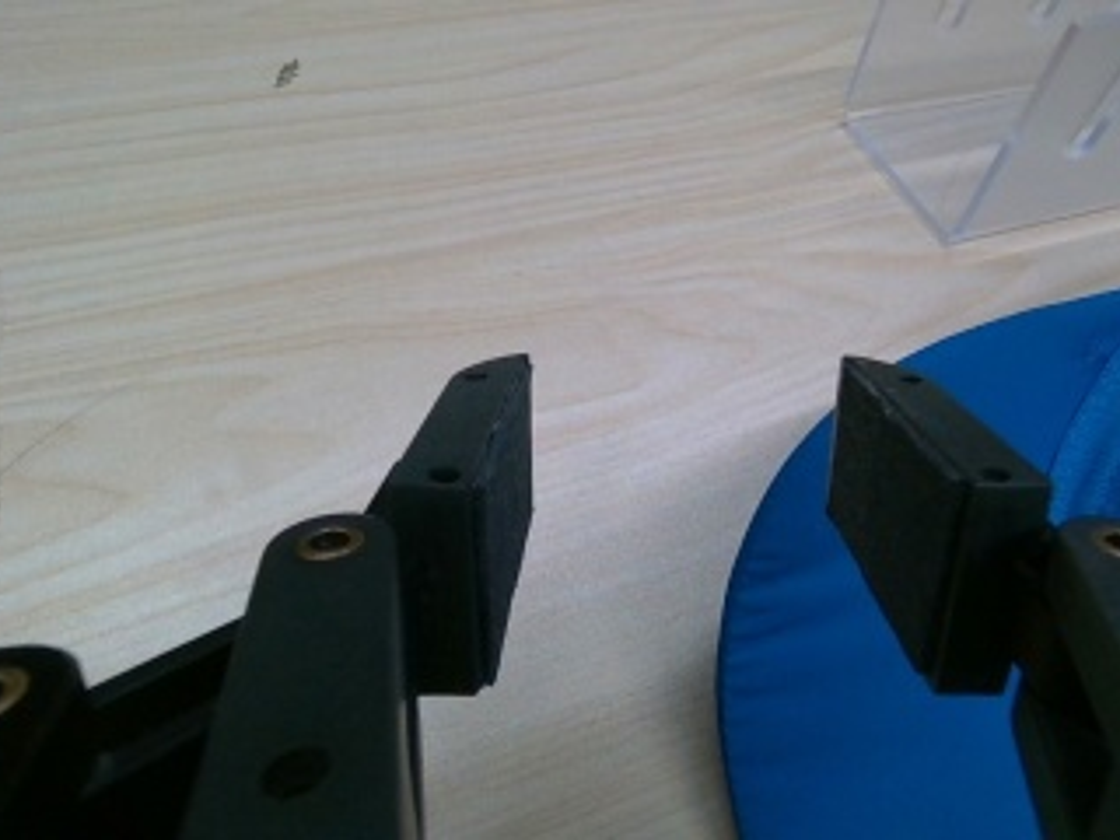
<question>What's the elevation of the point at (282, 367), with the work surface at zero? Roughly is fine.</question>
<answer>It's 0 in up.</answer>
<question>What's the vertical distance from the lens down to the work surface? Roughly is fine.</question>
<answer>It's 6 in up.</answer>
